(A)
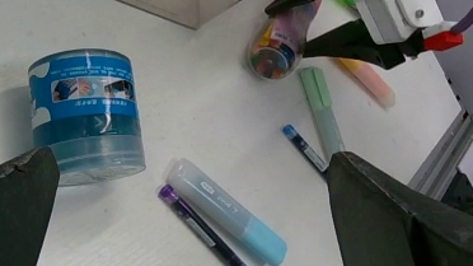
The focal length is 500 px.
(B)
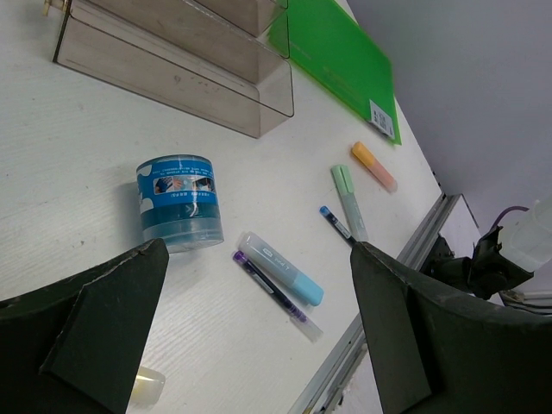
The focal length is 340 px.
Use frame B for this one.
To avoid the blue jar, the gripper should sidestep right.
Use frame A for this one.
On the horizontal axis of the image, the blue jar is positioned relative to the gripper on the left.
